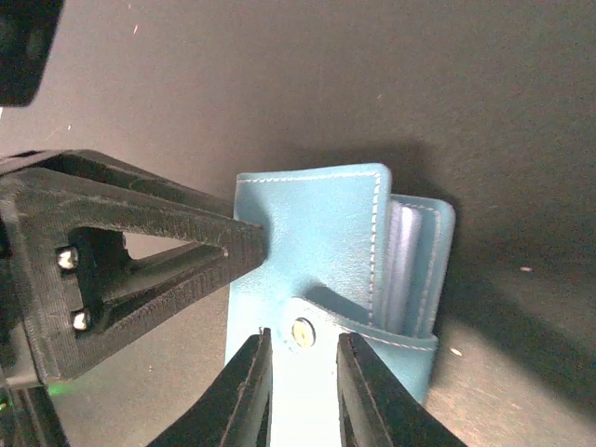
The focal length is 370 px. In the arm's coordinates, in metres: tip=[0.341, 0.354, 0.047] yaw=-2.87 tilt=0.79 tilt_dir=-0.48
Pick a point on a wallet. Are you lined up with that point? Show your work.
Wallet: at (357, 251)
Spot straight below the gripper: (339, 338)
Gap right in the picture ≈ 0.004 m
Gap up in the picture ≈ 0.026 m
Picture right, in the arm's axes = (cos(yaw), sin(yaw)) = (cos(-2.87), sin(-2.87)) = (-0.963, -0.268)
Picture up, in the arm's axes = (-sin(yaw), cos(yaw)) = (0.268, -0.963)
Move = gap right × picture right + gap up × picture up = 0.004 × (-0.963, -0.268) + 0.026 × (0.268, -0.963) = (0.003, -0.026) m
New position = tip + move = (0.341, 0.354) + (0.003, -0.026) = (0.344, 0.328) m
Length of the move = √(0.003² + (-0.026)²) = 0.026 m
Lined up (within 0.02 m)? 0.026 ≥ 0.02, so no
